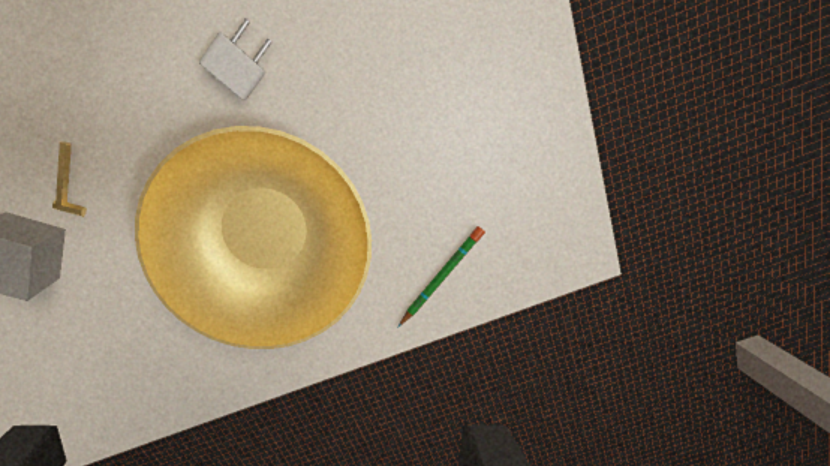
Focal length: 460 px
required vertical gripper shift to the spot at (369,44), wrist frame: 11 cm up
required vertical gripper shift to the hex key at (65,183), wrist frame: 1 cm up
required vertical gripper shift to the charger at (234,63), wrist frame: 9 cm up
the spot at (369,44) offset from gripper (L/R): 4 cm right
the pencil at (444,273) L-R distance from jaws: 11 cm right
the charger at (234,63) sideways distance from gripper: 5 cm left
